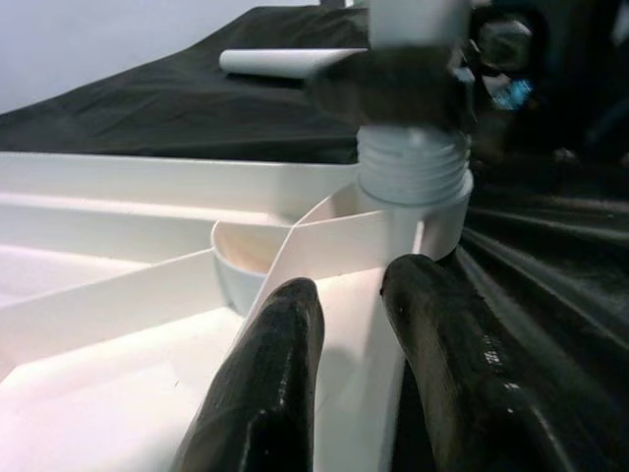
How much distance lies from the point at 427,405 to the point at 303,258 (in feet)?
0.36

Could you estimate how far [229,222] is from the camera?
0.20 meters

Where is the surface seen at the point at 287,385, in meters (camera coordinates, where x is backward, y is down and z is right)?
(-0.062, 0.023, -0.005)

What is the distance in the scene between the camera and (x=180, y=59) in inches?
20.10

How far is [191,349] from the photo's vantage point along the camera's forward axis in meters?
0.18

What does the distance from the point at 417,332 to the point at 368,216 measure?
10.2 cm

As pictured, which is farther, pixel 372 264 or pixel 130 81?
pixel 130 81

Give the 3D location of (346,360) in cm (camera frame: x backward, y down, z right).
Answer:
(-15.3, 4.8, 1.1)

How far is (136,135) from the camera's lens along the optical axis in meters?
0.34

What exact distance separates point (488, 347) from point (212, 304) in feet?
0.49

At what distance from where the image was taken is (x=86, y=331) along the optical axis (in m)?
0.19

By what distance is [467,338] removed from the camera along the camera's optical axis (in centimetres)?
6.5

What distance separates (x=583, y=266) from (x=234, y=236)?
0.17m

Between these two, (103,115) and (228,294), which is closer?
(228,294)

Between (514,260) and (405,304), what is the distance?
130 mm

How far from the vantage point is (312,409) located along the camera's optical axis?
0.247 ft

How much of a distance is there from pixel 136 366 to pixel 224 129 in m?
0.22

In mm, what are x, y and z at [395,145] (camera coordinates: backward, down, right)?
(-157, -35, 30)

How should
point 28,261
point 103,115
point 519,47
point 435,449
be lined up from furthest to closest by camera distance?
point 103,115 > point 28,261 > point 519,47 > point 435,449

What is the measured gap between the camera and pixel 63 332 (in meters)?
0.18

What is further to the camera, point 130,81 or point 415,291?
point 130,81

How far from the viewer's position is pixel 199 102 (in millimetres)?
386

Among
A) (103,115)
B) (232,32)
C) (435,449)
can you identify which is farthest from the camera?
(232,32)
